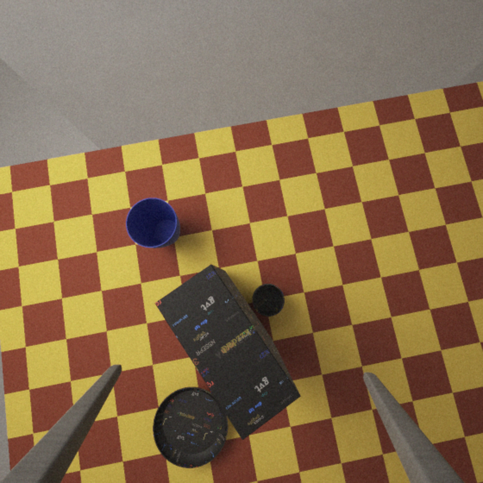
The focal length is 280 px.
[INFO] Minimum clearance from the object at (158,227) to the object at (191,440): 18 cm
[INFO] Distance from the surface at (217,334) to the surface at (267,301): 19 cm
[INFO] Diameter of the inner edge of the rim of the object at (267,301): 4 cm
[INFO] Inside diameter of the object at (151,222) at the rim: 6 cm
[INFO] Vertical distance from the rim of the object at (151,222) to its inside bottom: 7 cm
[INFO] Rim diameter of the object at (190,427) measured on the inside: 9 cm
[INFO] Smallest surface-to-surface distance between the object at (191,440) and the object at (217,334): 5 cm
